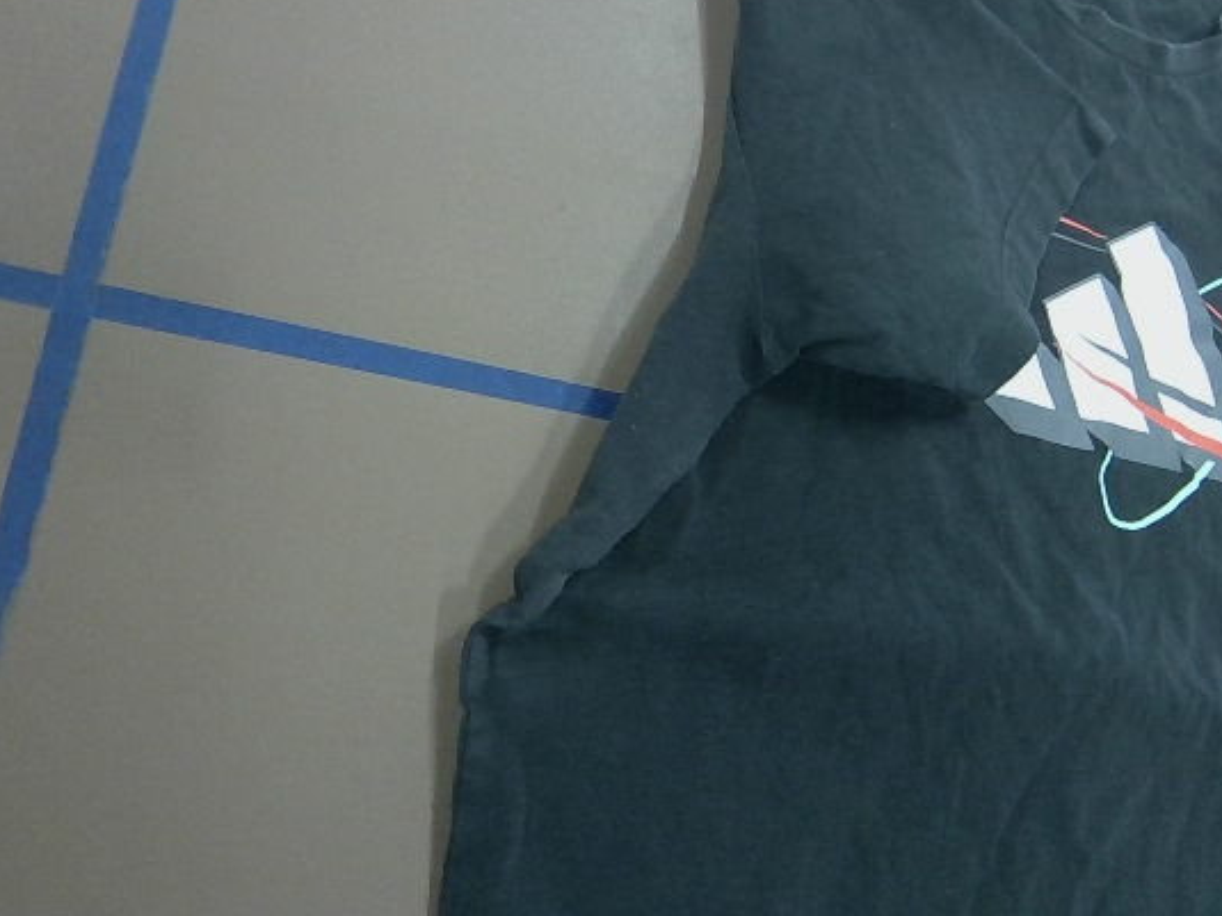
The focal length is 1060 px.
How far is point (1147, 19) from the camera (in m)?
0.51
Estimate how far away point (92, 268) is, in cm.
29.9
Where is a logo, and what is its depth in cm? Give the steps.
Position in the image: (1134, 378)
Edge pixels: (1101, 233), (1178, 508)
Size in the image = √((1178 − 1101)² + (508 − 233)²) = 286 px
Real size ≈ 12.3 cm
Distance = focal length × real size / size in the image = 1060 × 12.3 / 286 = 45.6 cm
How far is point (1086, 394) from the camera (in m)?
0.44
